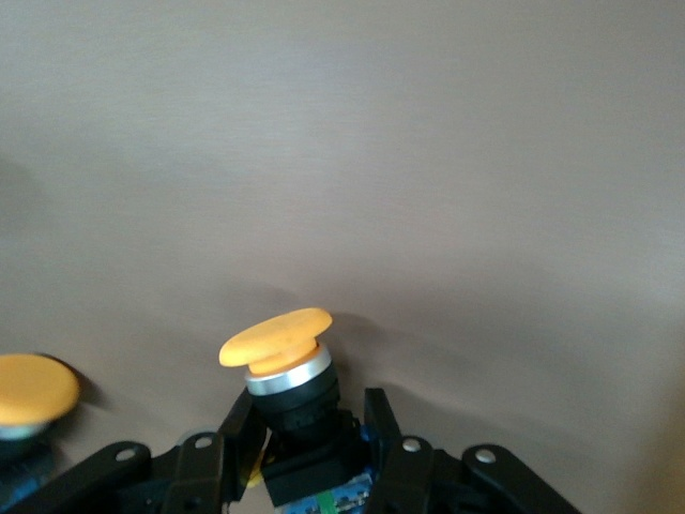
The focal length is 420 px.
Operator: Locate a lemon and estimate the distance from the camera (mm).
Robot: no lemon in this image
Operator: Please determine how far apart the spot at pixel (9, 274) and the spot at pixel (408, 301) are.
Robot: 178 mm
